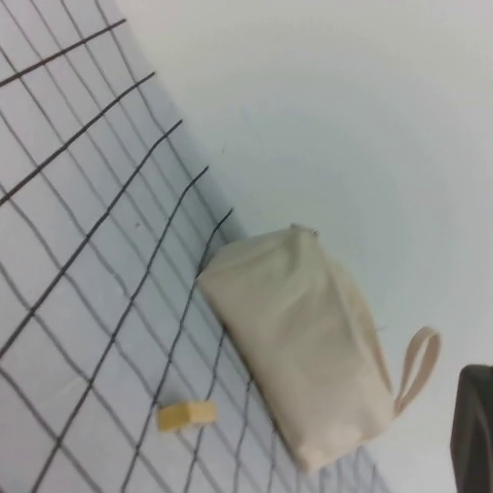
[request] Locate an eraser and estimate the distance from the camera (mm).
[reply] <187, 416>, 377 mm
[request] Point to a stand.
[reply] This image doesn't seem to have a stand in it.
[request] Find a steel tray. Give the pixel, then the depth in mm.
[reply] I can't spot any steel tray.
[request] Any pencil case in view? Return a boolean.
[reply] true
